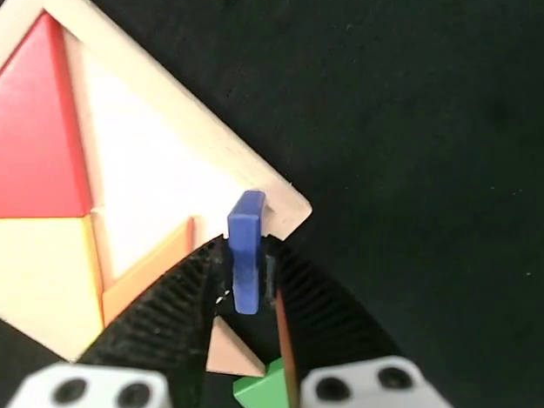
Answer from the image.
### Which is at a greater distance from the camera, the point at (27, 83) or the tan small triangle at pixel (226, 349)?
the tan small triangle at pixel (226, 349)

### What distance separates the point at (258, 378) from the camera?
180 mm

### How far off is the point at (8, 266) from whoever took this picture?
156 mm

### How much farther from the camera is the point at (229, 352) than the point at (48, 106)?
36 mm

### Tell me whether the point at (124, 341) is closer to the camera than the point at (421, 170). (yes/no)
yes

